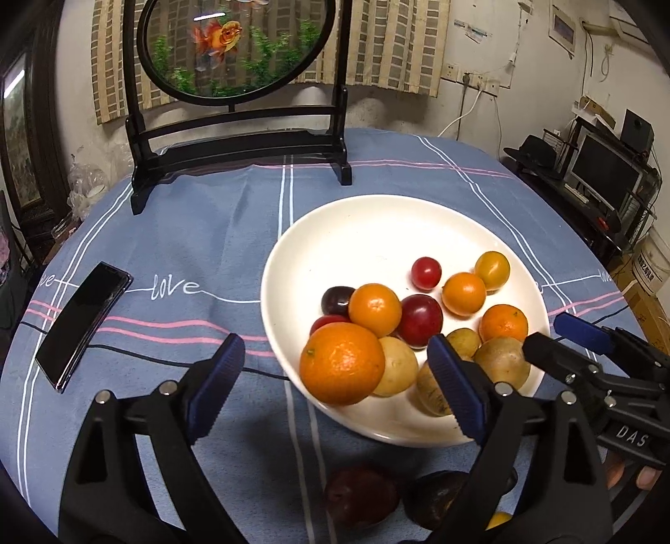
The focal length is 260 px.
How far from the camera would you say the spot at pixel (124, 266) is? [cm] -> 22.4 cm.
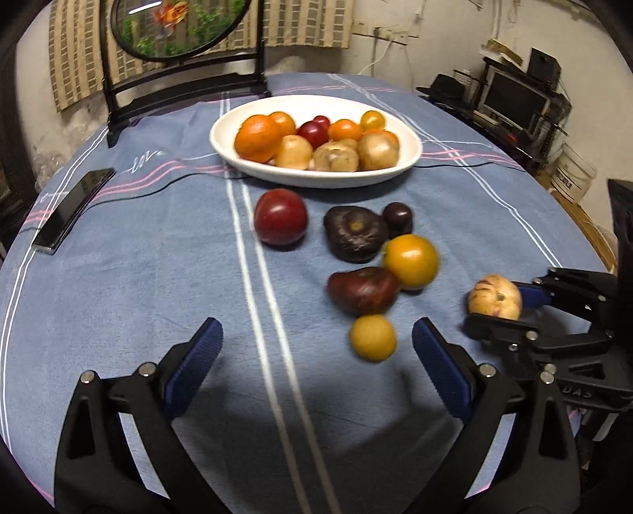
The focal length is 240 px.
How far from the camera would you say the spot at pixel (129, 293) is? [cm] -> 13.8 cm.
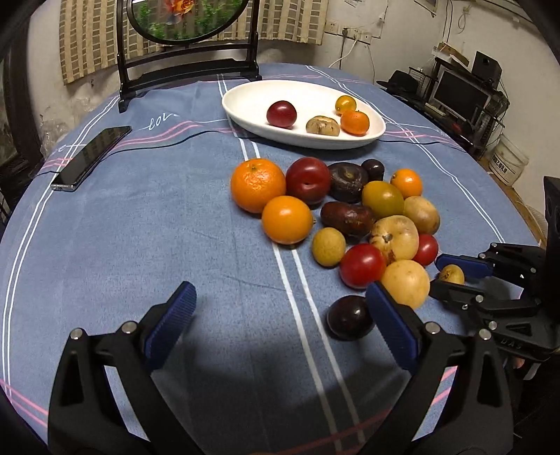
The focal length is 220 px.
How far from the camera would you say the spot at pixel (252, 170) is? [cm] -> 16.3 cm.
